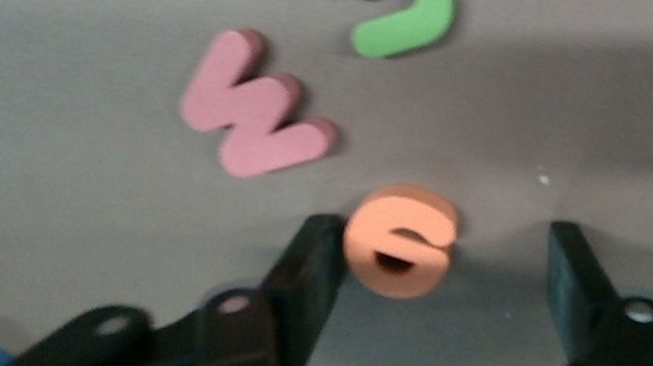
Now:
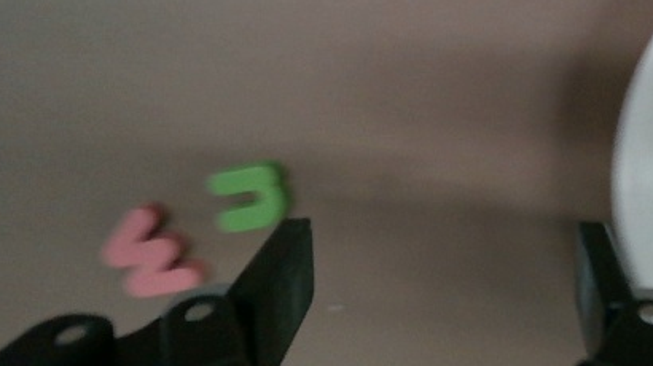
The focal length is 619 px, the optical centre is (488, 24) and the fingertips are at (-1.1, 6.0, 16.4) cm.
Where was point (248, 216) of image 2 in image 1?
[400, 27]
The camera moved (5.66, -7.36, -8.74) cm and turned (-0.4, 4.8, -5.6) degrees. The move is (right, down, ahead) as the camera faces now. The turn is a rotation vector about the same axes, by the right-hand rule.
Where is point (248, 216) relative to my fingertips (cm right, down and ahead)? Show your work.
Match in image 1: (400, 27)
Lens distortion: small
With the camera's turn undone = (400, 27) rotated by (0.4, -4.8, 5.6) degrees = (347, 11)
Disparity in y = 11 - 216 = -205 px
Pixels from centre = 11 - 24 = -13 px
Depth = (focal length × move down - pixels from centre × move ahead) / disparity = (619 × (-7.36) - (-13) × (-8.74)) / (-205) = (-4555.84 - 113.62) / (-205) = -4669.46 / (-205) = 22.8 cm
Right of the camera = (x - centre x) × depth / focal length = (248 - 488) × 22.8 / 619 = -8.8 cm
Down from the camera = (y - centre y) × depth / focal length = (216 - 24) × 22.8 / 619 = 7.1 cm
Offset = (right, down, depth) - fingertips = (-8.8, 7.1, 22.8) - (-1.1, 6.0, 16.4) = (-7.7, 1.1, 6.4) cm
If I closed now, would that point be between the fingertips? no
